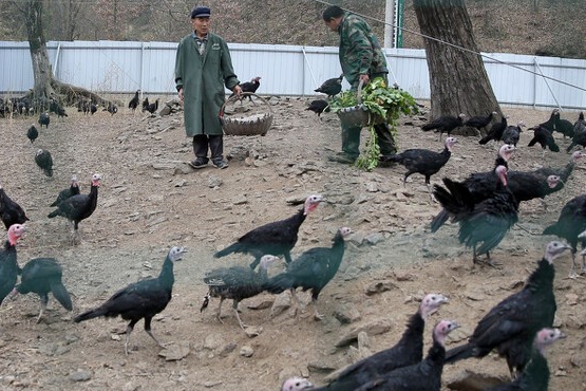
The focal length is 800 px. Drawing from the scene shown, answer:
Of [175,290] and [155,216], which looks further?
[155,216]

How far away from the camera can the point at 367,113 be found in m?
6.25

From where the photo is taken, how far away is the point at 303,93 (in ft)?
53.7

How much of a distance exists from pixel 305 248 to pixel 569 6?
224cm

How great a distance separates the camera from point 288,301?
178 inches

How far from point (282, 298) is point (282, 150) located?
10.4 feet

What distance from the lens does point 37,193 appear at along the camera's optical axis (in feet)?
25.1

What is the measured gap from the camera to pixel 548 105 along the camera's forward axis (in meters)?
13.4

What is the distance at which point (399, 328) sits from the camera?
3870 mm

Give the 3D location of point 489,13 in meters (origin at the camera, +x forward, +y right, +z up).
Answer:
(7.04, 1.66, 1.57)

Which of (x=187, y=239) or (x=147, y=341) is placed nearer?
(x=147, y=341)

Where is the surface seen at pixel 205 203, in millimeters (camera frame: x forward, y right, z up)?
(6310, -697, -60)

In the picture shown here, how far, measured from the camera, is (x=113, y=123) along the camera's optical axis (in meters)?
11.3

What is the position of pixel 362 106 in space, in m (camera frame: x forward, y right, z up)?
(6.20, 0.52, 0.69)

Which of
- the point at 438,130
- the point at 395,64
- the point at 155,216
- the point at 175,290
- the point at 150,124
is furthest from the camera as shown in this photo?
the point at 395,64

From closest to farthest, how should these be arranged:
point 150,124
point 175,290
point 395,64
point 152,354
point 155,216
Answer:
point 152,354 → point 175,290 → point 155,216 → point 150,124 → point 395,64

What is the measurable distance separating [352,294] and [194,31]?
11.5 feet

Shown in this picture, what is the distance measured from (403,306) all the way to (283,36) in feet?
37.2

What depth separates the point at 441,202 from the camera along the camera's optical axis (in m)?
4.56

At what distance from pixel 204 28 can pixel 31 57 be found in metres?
10.1

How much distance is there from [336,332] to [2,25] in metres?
17.1

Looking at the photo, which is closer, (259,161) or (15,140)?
(259,161)

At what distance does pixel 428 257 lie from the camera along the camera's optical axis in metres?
4.60
